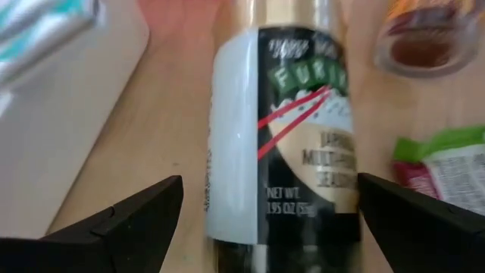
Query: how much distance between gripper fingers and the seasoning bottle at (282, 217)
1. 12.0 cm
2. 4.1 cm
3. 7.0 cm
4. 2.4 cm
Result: 2.
